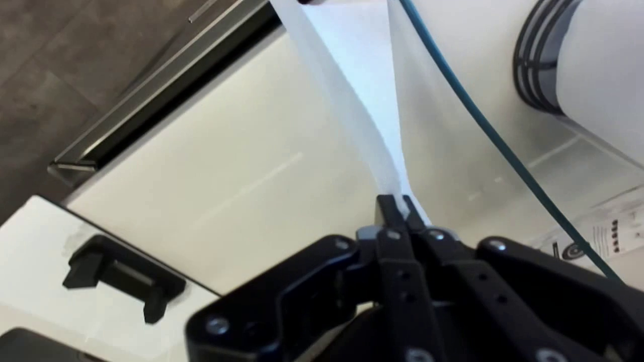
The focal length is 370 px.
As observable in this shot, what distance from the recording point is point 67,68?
112.4 centimetres

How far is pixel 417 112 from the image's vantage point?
1.342 ft

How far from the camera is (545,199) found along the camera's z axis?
0.347 metres

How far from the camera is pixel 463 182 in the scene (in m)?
0.472

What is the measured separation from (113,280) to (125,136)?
0.195m

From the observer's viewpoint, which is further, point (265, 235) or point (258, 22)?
point (265, 235)

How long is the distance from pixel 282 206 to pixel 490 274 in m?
0.383

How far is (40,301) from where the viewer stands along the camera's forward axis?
516 mm

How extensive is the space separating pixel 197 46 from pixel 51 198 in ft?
0.814

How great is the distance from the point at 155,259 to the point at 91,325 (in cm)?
18.0

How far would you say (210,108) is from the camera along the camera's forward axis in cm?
38.4

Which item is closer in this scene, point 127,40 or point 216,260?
point 216,260

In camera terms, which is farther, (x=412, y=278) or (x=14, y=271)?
(x=14, y=271)

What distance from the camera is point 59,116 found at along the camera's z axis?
1.204m

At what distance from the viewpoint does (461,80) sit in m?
0.394

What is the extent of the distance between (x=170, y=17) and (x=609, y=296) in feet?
4.031

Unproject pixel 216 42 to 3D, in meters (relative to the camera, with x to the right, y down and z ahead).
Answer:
(-0.115, -0.149, 0.394)

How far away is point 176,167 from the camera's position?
420 millimetres

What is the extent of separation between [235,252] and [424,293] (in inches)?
17.61

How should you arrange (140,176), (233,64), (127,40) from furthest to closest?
(127,40) → (140,176) → (233,64)

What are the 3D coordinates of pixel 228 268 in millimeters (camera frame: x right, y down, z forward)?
(-137, 123, 525)

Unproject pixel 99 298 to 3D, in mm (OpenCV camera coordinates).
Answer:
(-321, 167, 528)

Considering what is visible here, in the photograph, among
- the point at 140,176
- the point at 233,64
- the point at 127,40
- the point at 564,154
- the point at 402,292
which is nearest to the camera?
the point at 402,292
